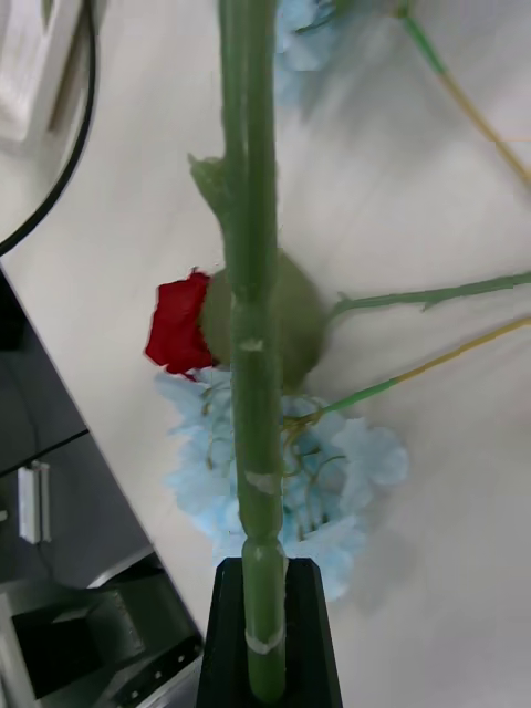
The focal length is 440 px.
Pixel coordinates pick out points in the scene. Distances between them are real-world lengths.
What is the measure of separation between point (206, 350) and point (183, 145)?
21.5cm

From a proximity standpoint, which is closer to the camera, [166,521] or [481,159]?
[481,159]

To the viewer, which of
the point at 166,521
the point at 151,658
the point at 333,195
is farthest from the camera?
the point at 151,658

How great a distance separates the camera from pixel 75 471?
6.829 ft

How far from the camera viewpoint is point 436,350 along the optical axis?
0.249m

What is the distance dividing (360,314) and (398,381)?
49 millimetres

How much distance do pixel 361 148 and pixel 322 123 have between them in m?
0.039

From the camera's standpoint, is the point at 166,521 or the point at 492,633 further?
the point at 166,521

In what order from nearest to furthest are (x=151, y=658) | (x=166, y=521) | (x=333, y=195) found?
(x=333, y=195)
(x=166, y=521)
(x=151, y=658)

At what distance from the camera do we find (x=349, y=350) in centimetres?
28.5

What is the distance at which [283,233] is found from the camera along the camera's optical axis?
32.0 centimetres

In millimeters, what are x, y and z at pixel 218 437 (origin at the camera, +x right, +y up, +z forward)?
(-25, -50, 267)

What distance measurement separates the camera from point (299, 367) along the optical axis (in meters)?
0.306

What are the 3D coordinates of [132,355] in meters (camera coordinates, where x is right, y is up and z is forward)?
(-0.132, 0.000, 0.451)

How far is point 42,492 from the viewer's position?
227.4cm

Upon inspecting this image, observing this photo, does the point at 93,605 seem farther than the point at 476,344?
Yes

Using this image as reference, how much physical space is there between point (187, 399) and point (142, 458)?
0.196 metres

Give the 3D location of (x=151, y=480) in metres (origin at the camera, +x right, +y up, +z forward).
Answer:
(-0.108, -0.124, 0.431)

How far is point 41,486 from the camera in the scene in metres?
2.274

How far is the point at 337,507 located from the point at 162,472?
0.202 meters

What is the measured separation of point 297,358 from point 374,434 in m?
0.073

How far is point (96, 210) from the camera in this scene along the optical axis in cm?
49.5

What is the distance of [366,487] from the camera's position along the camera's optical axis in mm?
277
